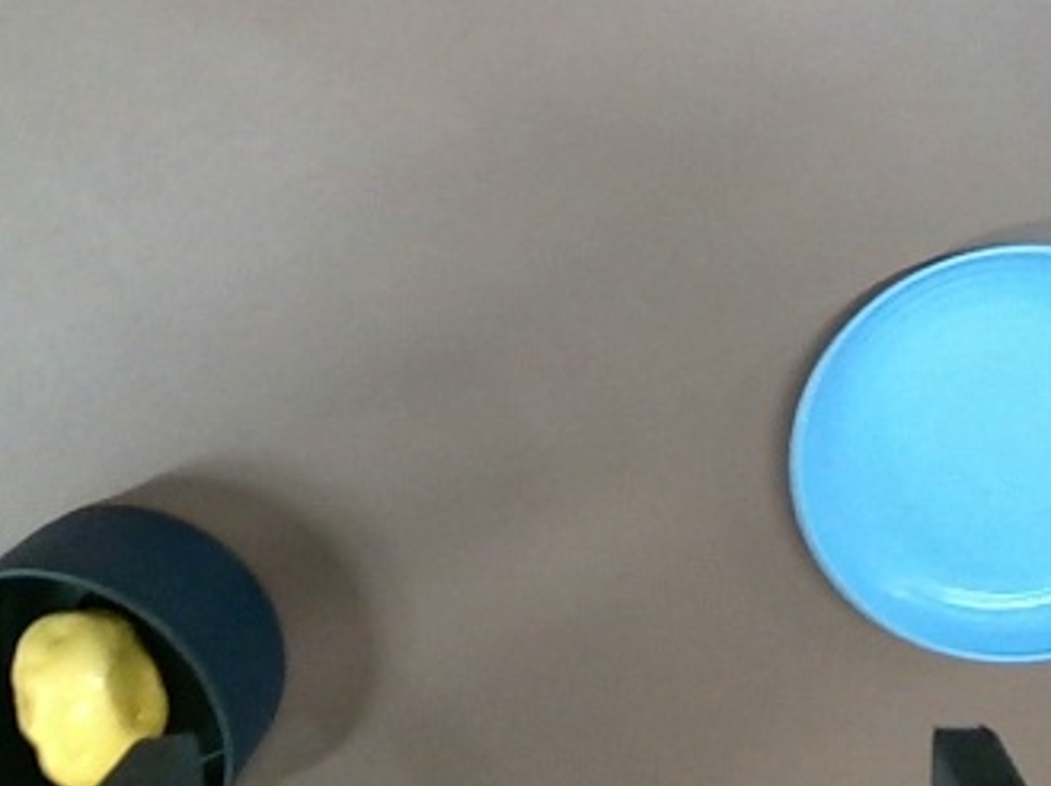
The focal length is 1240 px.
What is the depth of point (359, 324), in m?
0.590
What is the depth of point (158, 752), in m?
0.142
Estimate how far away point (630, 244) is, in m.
0.566
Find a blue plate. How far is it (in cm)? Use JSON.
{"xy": [1020, 439], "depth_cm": 56.4}
